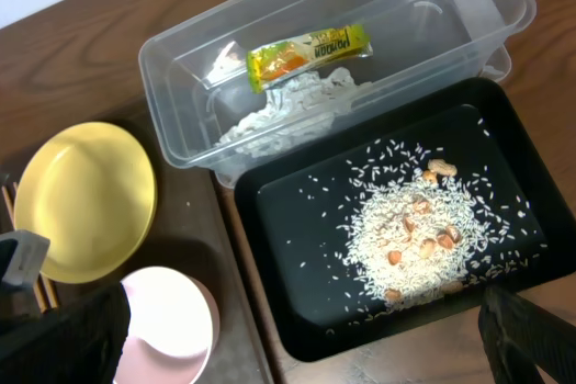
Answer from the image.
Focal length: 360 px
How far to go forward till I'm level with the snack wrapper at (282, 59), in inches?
12.8 in
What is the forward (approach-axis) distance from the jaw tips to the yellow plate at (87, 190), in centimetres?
31.1 cm
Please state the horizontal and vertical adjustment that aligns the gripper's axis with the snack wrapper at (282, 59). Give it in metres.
left: 0.020 m, up: 0.035 m
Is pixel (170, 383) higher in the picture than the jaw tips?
no
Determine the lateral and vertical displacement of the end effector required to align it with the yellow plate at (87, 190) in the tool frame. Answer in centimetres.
left: 25.8 cm, down: 11.2 cm
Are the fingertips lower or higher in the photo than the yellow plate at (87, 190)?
lower
